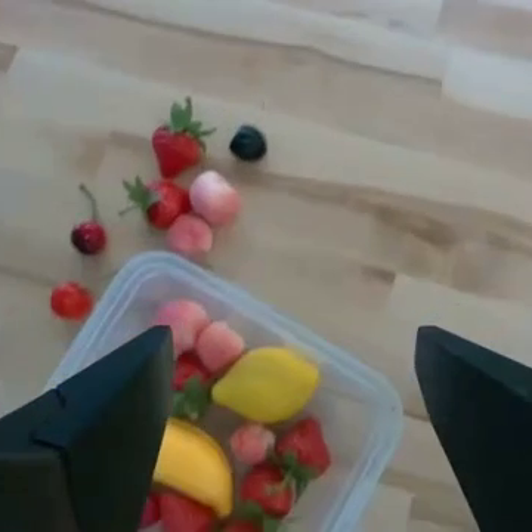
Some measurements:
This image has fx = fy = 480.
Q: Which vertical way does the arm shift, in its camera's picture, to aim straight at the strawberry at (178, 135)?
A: up
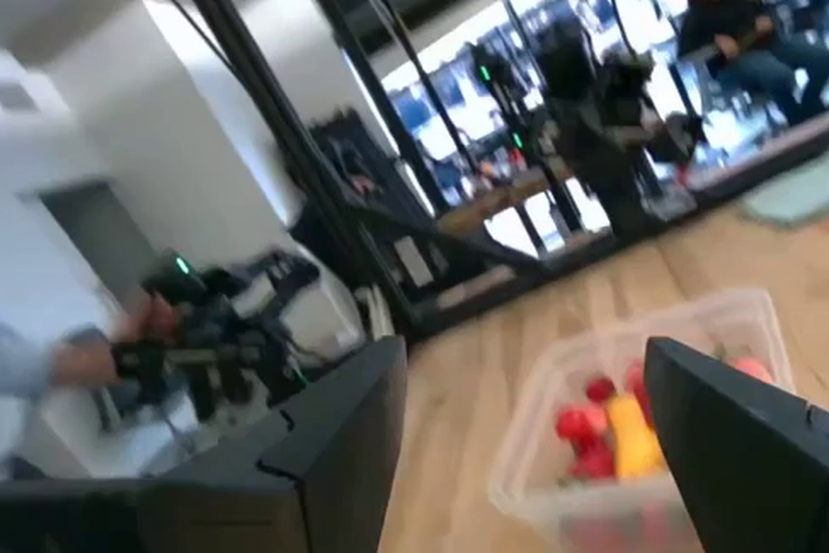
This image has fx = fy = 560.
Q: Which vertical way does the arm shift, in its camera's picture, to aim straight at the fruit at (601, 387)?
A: down
